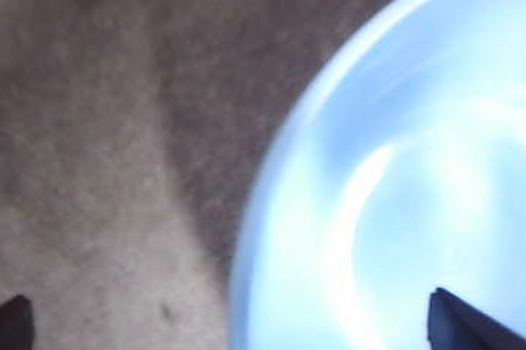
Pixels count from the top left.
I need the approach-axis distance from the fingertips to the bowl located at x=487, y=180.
0.047 m.

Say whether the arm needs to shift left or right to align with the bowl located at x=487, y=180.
Right.

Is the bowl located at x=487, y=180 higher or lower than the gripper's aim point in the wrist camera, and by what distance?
Up: 0.007 m.

